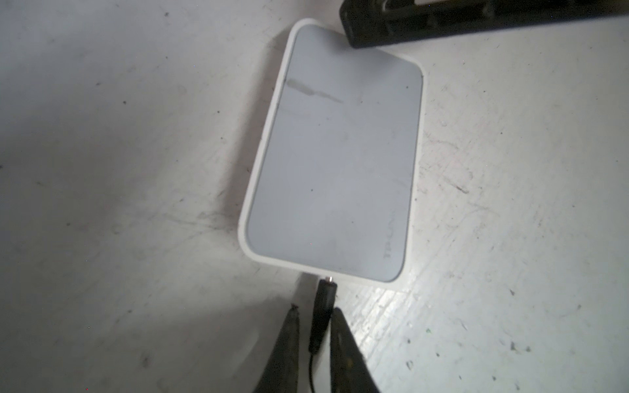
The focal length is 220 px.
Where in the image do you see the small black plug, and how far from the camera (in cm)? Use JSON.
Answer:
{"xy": [323, 306], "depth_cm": 9.4}

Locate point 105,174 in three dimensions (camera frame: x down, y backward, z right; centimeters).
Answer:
(-0.7, -9.4, -8.8)

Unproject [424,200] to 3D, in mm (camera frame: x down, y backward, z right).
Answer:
(4, -121, 61)

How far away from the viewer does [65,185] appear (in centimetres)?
9.0

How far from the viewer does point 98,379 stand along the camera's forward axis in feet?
0.268

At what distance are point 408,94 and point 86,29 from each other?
0.505 ft

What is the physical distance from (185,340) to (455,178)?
15.3 centimetres

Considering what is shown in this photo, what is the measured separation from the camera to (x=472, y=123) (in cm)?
13.7

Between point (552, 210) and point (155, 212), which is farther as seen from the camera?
point (552, 210)

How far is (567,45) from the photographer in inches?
6.65

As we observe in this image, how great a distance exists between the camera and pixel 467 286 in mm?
117

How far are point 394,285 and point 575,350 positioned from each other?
5.03 inches

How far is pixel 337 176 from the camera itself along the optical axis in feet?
0.299

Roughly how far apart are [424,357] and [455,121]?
0.401 ft

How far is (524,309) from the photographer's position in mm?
121

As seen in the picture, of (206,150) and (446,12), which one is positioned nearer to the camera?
(446,12)

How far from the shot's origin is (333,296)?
9.5cm

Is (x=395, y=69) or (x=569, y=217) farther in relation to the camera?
(x=569, y=217)
